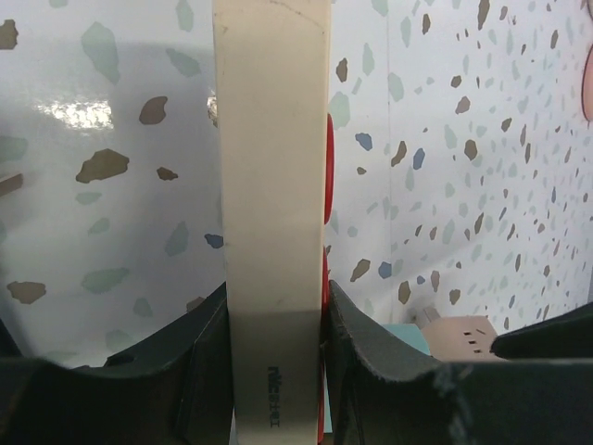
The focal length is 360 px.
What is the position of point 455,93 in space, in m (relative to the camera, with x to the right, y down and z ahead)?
(0.114, -0.099, 0.267)

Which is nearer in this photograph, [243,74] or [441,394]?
[441,394]

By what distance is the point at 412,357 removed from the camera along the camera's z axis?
0.235 feet

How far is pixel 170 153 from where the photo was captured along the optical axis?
0.150 m

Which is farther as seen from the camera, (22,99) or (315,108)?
(22,99)

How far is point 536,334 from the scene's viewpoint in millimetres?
202

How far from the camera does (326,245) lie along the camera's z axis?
21.4cm

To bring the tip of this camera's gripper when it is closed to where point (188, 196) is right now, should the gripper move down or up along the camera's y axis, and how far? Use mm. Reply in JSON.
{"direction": "up", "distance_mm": 37}

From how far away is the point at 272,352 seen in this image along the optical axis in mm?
109

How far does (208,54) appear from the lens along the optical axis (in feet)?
0.501

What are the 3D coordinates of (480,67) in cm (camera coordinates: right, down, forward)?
(14.0, -12.5, 28.1)

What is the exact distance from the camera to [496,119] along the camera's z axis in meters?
0.310

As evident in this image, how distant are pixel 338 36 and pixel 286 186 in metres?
0.137

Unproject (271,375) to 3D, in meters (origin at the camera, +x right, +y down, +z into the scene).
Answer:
(-0.010, 0.047, 0.112)

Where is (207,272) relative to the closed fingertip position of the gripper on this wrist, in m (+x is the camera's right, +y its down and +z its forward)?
(-0.037, -0.002, 0.022)

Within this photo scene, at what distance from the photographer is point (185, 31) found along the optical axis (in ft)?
0.477

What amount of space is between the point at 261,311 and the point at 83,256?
8.0 cm

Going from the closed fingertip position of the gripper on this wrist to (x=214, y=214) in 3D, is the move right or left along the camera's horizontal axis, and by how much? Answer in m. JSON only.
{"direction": "left", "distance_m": 0.033}

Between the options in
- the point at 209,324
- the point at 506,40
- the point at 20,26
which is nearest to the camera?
the point at 209,324

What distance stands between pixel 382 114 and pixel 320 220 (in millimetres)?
150

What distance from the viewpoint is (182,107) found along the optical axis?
150 mm

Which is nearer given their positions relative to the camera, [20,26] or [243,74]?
[243,74]

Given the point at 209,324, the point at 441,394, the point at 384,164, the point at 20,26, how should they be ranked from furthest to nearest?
the point at 384,164 → the point at 20,26 → the point at 209,324 → the point at 441,394

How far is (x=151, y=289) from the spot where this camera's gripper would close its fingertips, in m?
0.058

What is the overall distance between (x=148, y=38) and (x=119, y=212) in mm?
68

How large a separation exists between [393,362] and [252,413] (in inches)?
2.72

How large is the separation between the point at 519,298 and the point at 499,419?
46.0 centimetres
